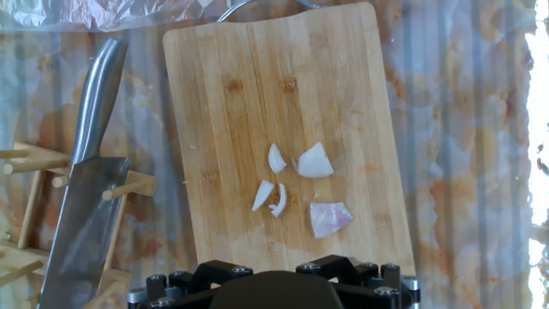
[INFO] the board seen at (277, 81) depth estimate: 16.9 in
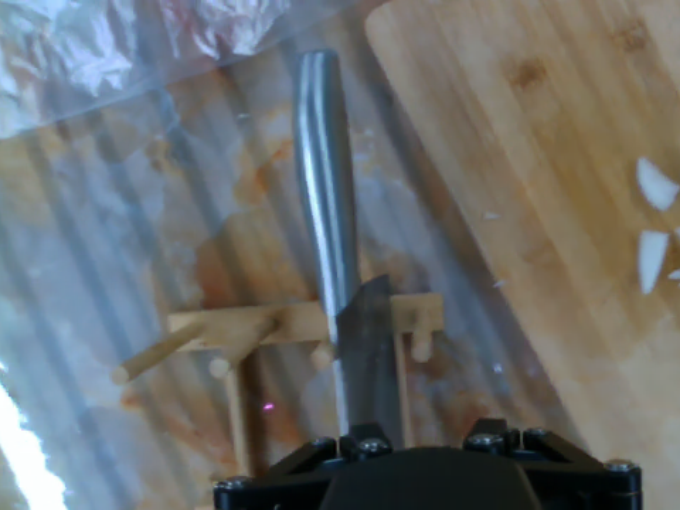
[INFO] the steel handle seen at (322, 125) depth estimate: 11.1 in
